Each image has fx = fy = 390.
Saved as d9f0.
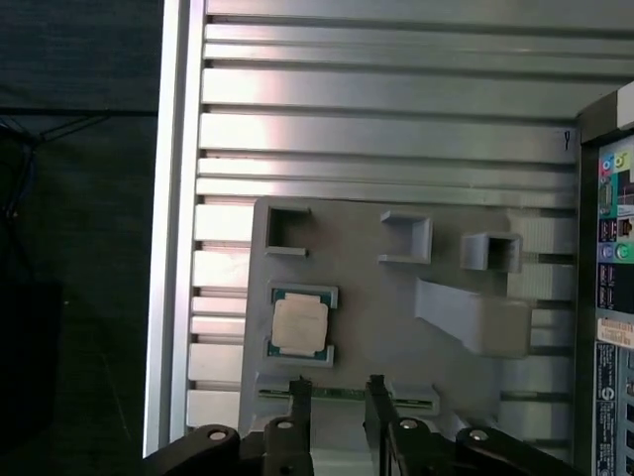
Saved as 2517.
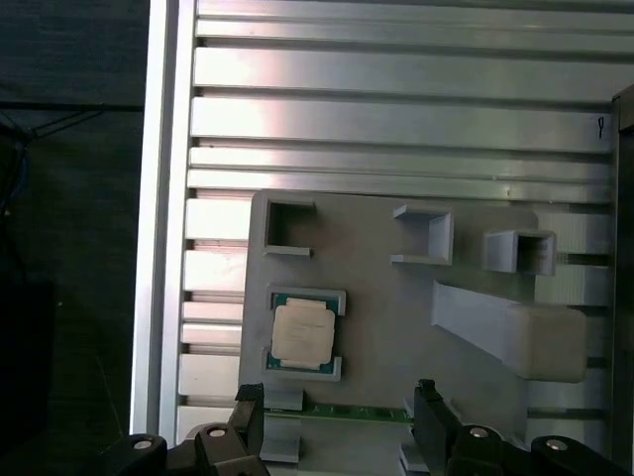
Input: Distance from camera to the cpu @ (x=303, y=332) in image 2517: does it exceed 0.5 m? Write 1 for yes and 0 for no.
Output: 0
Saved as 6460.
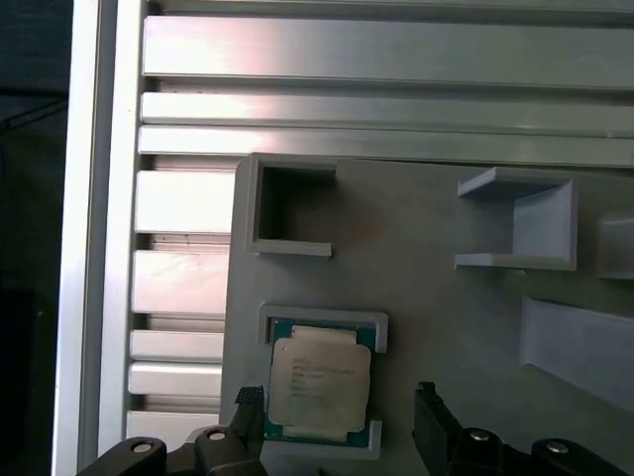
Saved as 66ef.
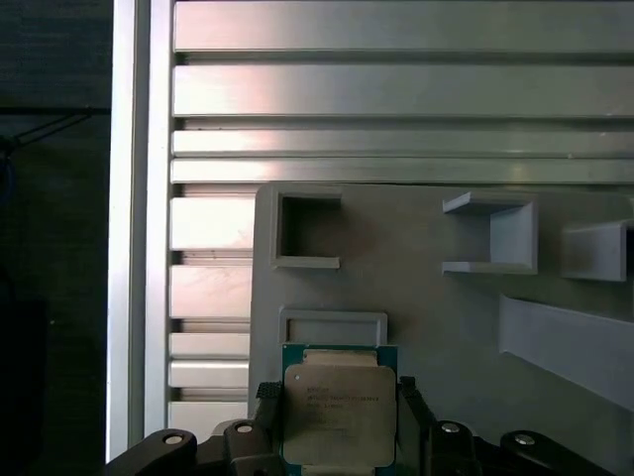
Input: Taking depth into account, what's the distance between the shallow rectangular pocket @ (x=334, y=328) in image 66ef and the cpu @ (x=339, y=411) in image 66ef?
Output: Best guess: 0.066 m.
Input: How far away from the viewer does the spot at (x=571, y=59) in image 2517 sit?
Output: It's roughly 0.307 m from the lens.
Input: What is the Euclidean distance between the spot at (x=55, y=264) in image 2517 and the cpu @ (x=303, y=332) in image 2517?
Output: Best guess: 1.166 m.
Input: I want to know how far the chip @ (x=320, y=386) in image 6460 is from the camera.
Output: It's about 0.171 m away.
